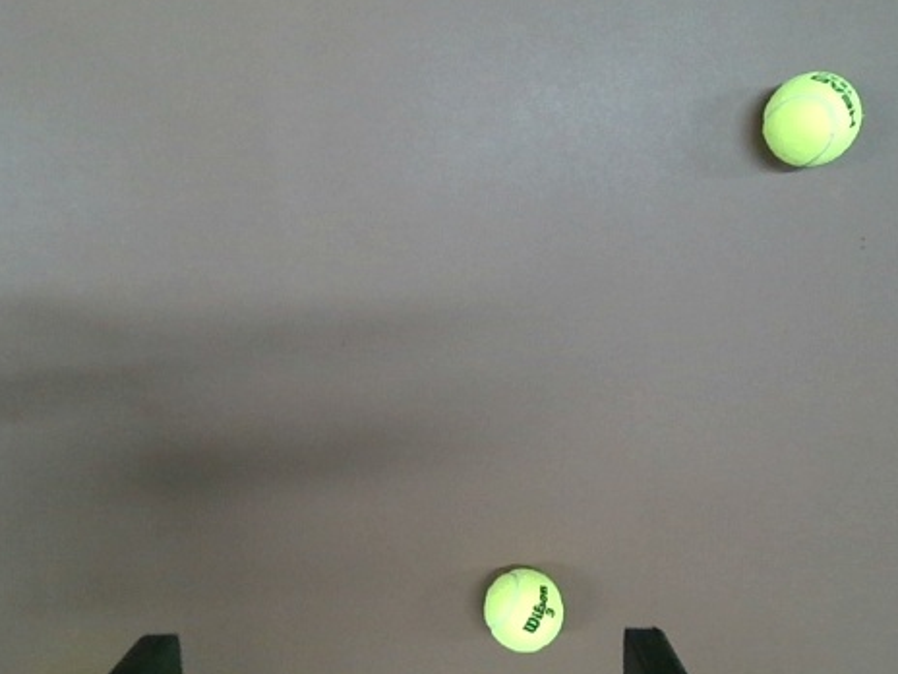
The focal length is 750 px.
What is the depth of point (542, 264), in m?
0.610
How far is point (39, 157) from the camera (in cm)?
59.9
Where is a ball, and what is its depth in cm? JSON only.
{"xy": [811, 115], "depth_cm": 52.5}
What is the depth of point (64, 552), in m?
0.678
